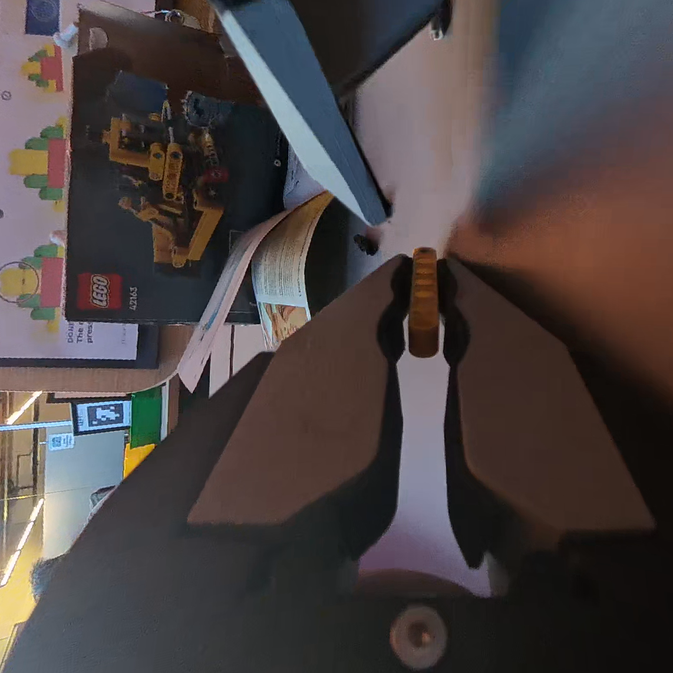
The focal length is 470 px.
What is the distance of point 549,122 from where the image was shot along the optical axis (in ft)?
0.353

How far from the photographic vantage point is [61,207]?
1.259 ft

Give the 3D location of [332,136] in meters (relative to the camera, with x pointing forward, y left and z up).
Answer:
(0.121, 0.000, 0.052)

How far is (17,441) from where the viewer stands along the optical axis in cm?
578.3

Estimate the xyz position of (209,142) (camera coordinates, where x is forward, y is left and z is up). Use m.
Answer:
(0.307, 0.074, 0.122)

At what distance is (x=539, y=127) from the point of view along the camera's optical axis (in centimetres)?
11.1

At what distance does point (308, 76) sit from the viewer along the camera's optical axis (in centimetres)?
11.1

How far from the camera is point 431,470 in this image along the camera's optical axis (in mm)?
160

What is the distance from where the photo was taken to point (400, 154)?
0.182 m

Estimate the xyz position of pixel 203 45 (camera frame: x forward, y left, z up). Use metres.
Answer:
(0.321, 0.082, 0.192)

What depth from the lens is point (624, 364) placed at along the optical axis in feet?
0.293

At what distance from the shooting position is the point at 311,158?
130 millimetres

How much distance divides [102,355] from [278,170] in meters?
0.183
